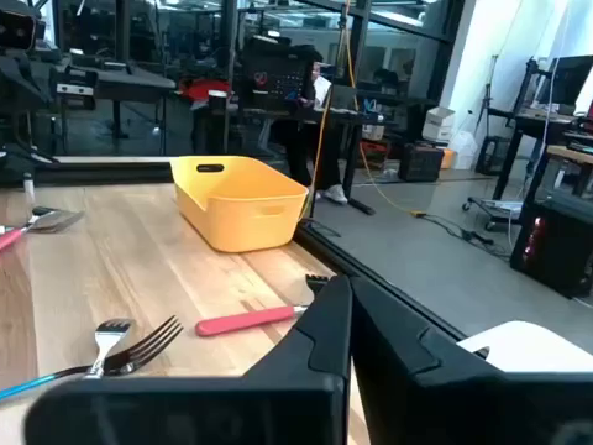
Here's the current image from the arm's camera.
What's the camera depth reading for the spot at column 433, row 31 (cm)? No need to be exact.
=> Measured from the camera, the spot at column 433, row 31 is 499 cm away.
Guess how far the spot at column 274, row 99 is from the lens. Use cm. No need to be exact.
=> The depth of the spot at column 274, row 99 is 252 cm.
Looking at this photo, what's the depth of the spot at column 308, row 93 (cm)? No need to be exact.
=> The distance between the lens and the spot at column 308, row 93 is 269 cm.
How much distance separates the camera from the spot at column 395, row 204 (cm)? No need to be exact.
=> The photo places the spot at column 395, row 204 at a depth of 379 cm.
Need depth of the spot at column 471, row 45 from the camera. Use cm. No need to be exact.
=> In this image, the depth of the spot at column 471, row 45 is roughly 493 cm.
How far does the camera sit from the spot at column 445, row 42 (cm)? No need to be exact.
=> From where the picture was taken, the spot at column 445, row 42 is about 512 cm away.
